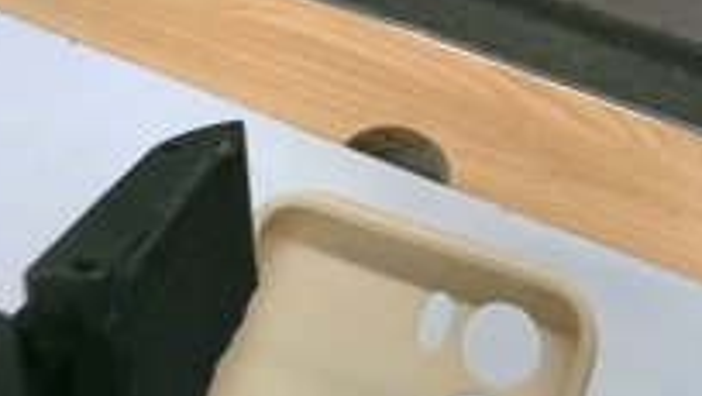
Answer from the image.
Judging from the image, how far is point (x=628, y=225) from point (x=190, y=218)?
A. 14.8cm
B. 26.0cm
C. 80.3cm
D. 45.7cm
B
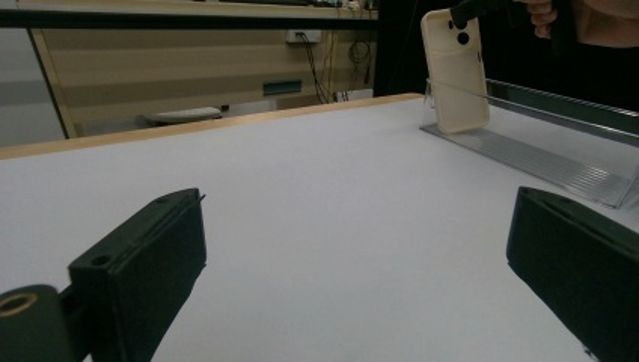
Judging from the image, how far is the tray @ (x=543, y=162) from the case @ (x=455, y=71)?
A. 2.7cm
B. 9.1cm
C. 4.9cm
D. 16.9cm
D
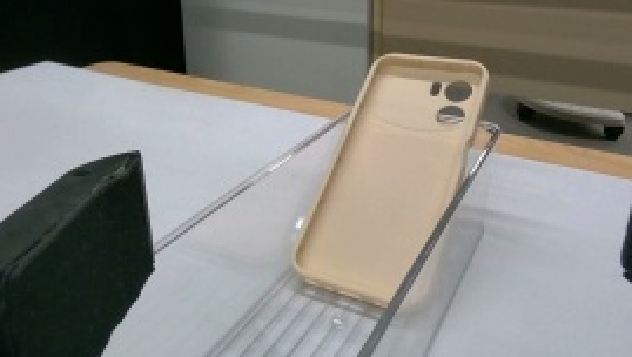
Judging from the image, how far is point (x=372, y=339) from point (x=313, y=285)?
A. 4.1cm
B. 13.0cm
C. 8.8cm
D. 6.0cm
B
